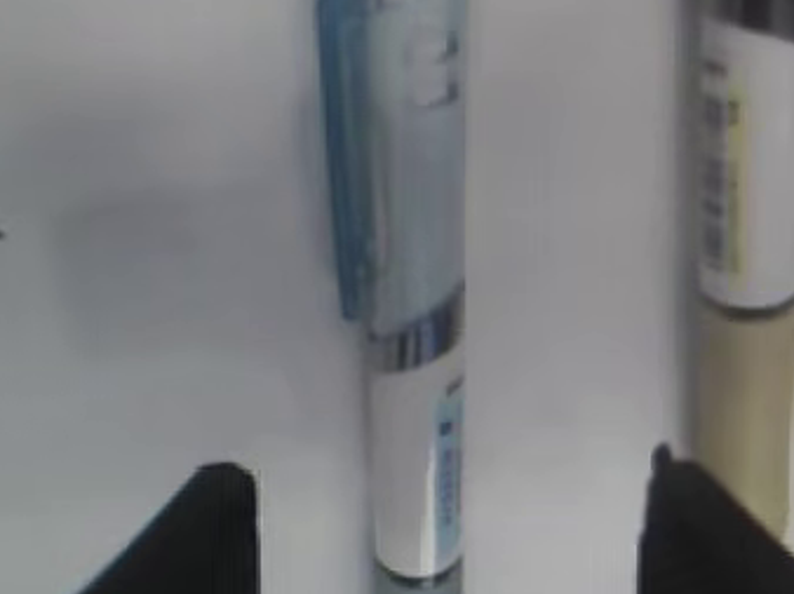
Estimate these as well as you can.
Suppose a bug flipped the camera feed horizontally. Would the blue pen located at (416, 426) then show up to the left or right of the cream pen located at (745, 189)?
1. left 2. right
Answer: 2. right
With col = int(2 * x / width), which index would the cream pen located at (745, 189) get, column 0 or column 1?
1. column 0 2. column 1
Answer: 2. column 1
